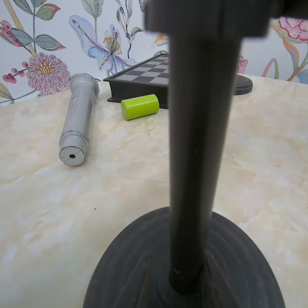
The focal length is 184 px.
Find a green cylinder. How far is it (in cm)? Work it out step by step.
Pixel: (140, 106)
Opposite edges: (121, 111), (158, 103)
Apparent size = sqrt((158 - 121)^2 + (111 - 103)^2) = 38 px
True size ≈ 6.3 cm
Distance from the camera = focal length * true size / apparent size = 184 * 6.3 / 38 = 30.5 cm
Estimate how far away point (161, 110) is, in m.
0.337
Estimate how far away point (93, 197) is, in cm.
17.9
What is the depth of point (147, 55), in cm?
64.0
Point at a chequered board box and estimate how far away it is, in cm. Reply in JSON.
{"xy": [144, 73], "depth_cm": 39.3}
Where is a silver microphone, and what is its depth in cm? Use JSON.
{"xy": [77, 113], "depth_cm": 25.2}
